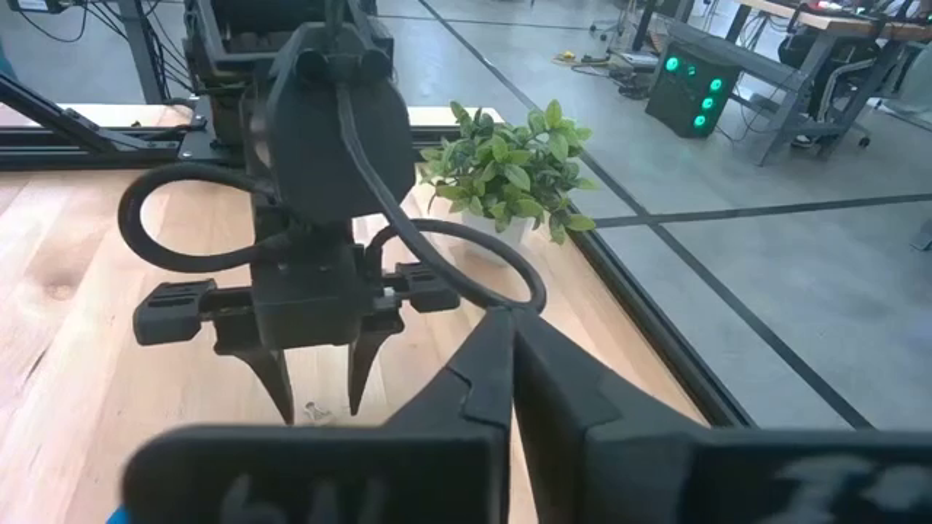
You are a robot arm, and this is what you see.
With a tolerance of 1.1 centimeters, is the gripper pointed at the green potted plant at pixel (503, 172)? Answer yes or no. No
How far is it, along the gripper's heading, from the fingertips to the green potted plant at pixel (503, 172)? ~300 millimeters
